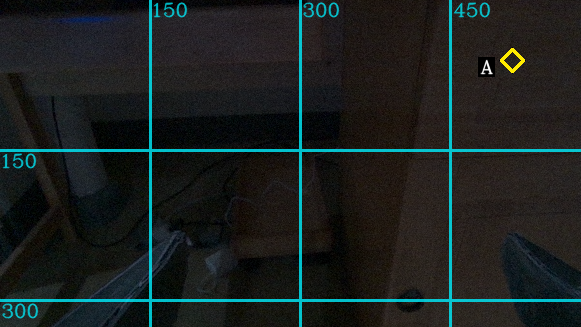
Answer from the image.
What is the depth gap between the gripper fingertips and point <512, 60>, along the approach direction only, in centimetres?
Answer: approximately 29.7 centimeters
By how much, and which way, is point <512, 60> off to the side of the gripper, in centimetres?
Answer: 18.9 centimeters to the right
